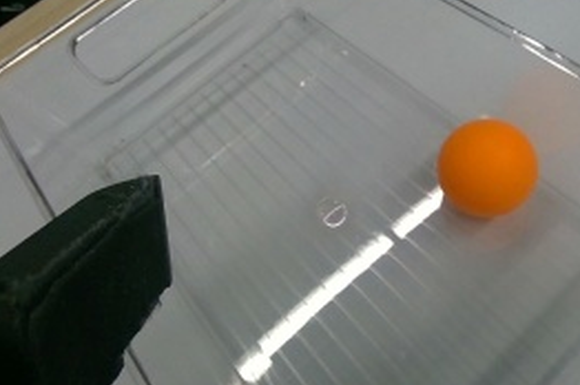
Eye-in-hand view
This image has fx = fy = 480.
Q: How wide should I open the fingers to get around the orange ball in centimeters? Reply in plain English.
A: A grasp on the orange ball requires a jaw opening of about 3.9 centimeters.
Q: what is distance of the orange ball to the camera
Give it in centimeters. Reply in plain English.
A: The distance from the camera to the orange ball is 18.6 centimeters.
